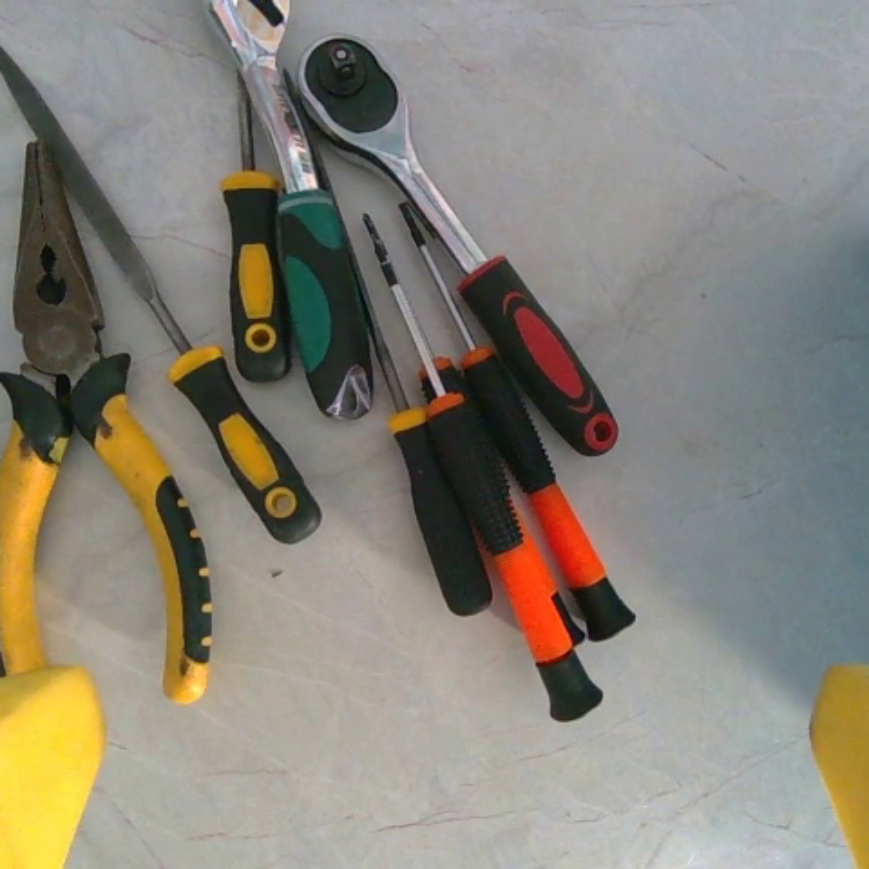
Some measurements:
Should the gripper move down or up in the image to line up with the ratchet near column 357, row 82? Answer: up
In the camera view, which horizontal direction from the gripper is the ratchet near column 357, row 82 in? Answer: left
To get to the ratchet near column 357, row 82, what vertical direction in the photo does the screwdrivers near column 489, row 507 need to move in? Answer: up
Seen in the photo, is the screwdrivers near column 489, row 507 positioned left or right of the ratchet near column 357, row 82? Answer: right
